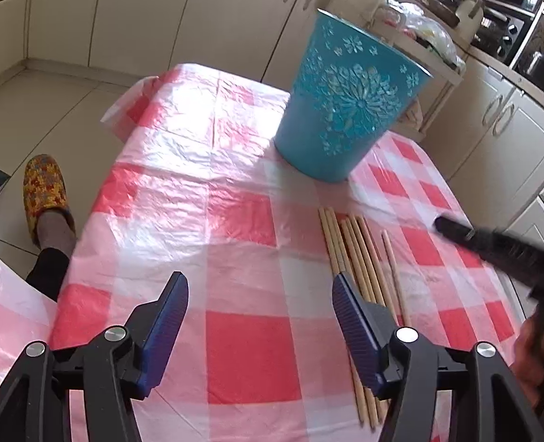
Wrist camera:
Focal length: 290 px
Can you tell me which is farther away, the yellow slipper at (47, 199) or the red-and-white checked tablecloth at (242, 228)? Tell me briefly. It would be the yellow slipper.
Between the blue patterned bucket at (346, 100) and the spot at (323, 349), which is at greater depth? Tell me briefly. That would be the blue patterned bucket at (346, 100).
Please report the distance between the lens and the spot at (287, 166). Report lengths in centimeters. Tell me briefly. Approximately 30.4 cm.
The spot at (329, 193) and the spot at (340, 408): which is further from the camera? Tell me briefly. I'd go with the spot at (329, 193).
